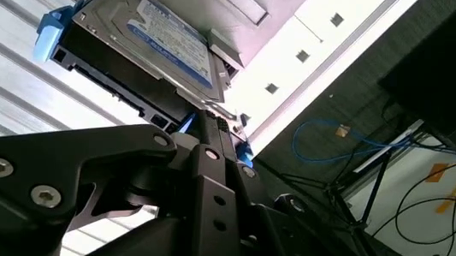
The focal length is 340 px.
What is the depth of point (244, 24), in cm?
28.3
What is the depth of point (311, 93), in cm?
32.6
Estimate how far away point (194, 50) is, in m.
0.227
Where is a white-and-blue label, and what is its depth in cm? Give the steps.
Position in the image: (166, 34)
Opposite edges: (138, 13), (209, 65)
Size in the image = √((209 − 138)² + (65 − 13)²) = 88 px
Actual size ≈ 5.6 cm
Distance = focal length × actual size ÷ size in the image = 340 × 5.6 ÷ 88 = 21.6 cm
